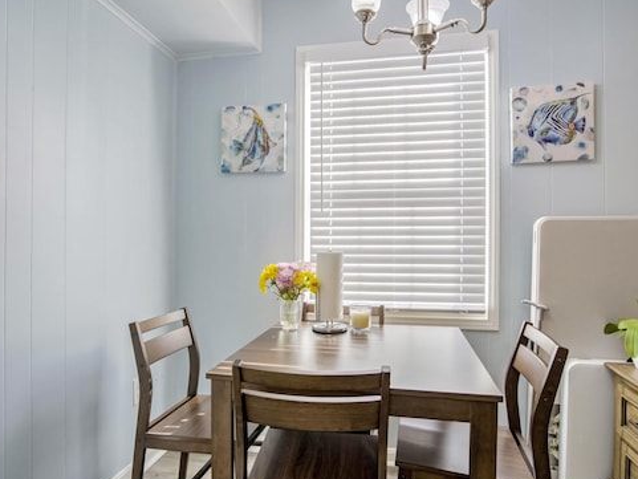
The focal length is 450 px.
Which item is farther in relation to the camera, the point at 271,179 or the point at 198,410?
the point at 271,179

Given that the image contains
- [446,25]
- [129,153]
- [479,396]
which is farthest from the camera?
[129,153]

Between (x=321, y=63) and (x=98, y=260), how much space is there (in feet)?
5.37

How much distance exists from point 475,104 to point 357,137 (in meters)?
0.66

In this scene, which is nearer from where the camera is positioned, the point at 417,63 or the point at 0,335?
the point at 0,335

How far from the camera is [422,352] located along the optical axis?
1.75m

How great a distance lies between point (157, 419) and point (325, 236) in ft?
4.30

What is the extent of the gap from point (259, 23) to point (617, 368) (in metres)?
2.57

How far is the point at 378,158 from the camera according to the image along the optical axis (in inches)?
101

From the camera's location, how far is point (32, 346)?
1644 mm

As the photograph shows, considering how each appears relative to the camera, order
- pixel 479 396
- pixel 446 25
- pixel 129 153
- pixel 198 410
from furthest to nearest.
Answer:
pixel 129 153 > pixel 198 410 > pixel 446 25 > pixel 479 396

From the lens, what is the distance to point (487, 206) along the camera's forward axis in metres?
2.45

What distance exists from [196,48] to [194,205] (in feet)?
3.09

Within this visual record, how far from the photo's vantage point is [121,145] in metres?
2.21

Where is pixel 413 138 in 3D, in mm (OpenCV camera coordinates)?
(527, -569, 2519)

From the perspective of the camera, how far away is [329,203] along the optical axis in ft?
8.58

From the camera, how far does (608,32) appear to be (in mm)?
2319

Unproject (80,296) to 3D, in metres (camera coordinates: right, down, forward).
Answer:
(-1.04, 0.25, 1.91)

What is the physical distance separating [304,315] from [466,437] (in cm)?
100

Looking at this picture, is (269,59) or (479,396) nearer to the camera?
(479,396)

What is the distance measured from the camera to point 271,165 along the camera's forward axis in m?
2.62

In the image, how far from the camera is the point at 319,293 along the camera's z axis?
2.05 meters

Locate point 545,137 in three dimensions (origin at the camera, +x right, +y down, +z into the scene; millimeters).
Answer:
(1169, -529, 2343)
